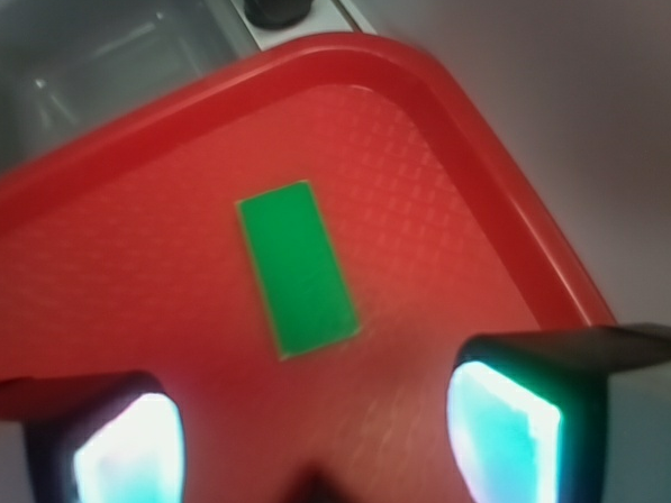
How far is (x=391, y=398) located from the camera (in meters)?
0.142

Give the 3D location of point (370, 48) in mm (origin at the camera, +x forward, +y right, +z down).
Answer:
(170, 16, -93)

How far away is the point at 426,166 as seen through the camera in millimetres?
170

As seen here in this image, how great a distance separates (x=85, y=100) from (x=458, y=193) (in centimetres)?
24.1

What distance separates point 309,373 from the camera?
0.143m

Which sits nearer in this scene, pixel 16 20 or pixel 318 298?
pixel 318 298

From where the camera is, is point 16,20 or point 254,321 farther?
point 16,20

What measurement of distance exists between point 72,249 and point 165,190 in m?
0.049

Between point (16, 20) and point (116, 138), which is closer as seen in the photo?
point (116, 138)

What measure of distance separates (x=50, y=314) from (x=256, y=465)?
107 millimetres

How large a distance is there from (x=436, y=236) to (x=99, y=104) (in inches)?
8.97

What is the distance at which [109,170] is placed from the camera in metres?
0.161

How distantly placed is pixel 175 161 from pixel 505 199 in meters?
0.144

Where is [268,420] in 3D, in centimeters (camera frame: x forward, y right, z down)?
(13.8, -2.6, 6.5)

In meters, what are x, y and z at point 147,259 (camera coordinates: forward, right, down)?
(0.154, -0.080, 0.003)

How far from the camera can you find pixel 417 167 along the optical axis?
6.67 inches

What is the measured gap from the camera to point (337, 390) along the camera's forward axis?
142 mm

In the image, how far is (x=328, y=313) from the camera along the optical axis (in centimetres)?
14.1

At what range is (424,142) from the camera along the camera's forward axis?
0.173 metres

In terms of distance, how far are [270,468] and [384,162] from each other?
0.136 m

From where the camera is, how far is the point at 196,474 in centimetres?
13.1
